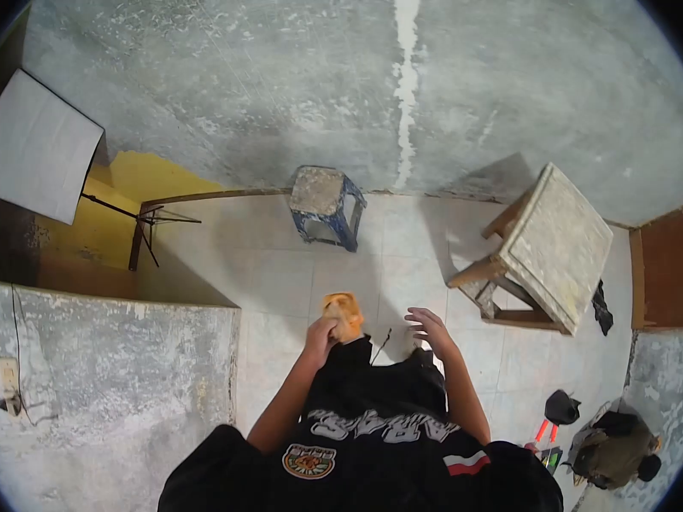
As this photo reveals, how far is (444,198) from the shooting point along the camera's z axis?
1487 mm

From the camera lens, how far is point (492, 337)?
128.1cm

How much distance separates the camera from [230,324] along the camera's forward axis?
143.4 centimetres

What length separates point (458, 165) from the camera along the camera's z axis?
3.644 ft

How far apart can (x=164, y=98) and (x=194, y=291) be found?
1346 mm

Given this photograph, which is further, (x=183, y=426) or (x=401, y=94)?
(x=183, y=426)

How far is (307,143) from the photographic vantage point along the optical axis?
3.596 feet

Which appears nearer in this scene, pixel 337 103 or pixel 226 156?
pixel 337 103

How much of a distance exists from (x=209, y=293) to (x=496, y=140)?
6.137 ft

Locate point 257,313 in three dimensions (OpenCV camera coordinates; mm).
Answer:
(-510, 346, 1519)

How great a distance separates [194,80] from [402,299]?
1.414 metres

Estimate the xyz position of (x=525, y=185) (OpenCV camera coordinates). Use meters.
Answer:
(0.994, -0.387, 1.127)

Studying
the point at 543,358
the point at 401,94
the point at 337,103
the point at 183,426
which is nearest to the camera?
the point at 401,94

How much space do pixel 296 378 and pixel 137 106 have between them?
117.3 cm

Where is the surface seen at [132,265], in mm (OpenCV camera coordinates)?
(-1780, 62, 1725)

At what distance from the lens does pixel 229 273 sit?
5.302ft

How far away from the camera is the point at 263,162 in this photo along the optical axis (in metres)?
1.284

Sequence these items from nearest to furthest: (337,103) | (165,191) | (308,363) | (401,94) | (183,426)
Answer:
(308,363) → (401,94) → (337,103) → (183,426) → (165,191)

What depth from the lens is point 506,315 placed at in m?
1.014

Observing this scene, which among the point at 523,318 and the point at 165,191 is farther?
the point at 165,191

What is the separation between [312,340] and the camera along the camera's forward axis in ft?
1.915

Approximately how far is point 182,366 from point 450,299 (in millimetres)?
1444

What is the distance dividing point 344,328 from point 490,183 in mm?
1177
